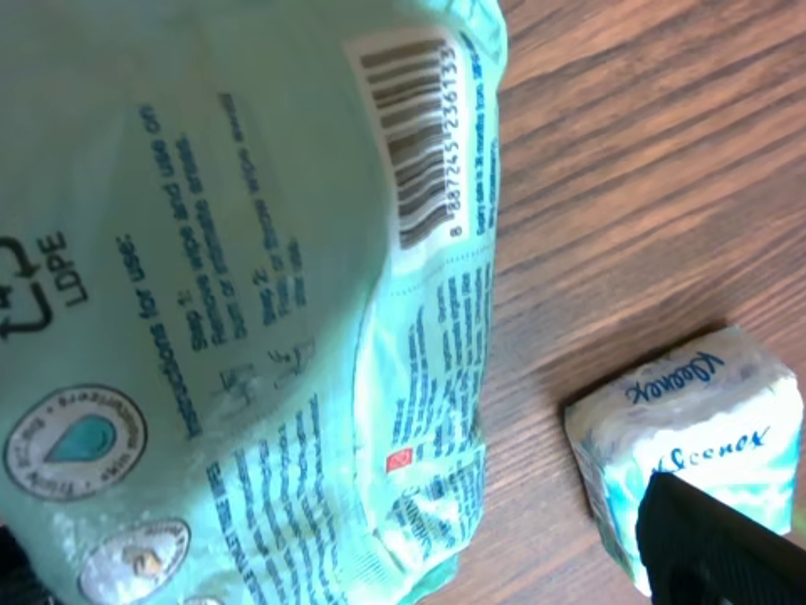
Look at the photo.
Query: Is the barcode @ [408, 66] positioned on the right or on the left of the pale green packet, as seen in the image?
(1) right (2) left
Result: (1) right
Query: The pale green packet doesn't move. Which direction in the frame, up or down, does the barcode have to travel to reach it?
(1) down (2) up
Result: (1) down
